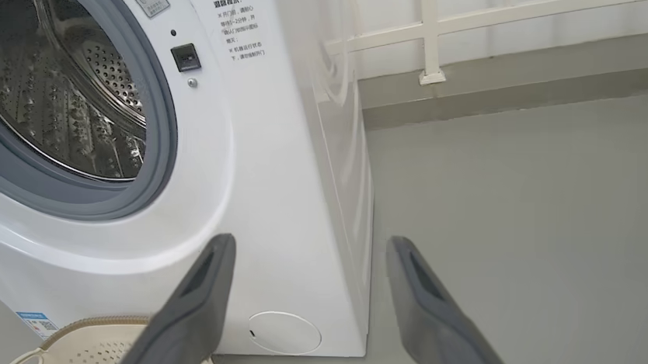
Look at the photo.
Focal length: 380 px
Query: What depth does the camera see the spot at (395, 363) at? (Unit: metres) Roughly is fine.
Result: Approx. 0.53m.
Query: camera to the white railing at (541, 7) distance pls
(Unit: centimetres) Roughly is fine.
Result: Approx. 98cm.
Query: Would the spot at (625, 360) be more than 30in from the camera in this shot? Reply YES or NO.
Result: NO.
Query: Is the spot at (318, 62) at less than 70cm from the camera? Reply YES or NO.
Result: YES.
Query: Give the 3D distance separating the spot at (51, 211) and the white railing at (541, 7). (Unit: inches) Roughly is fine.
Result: Approx. 45in.
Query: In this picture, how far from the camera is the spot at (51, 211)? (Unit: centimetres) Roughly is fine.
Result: Approx. 44cm.
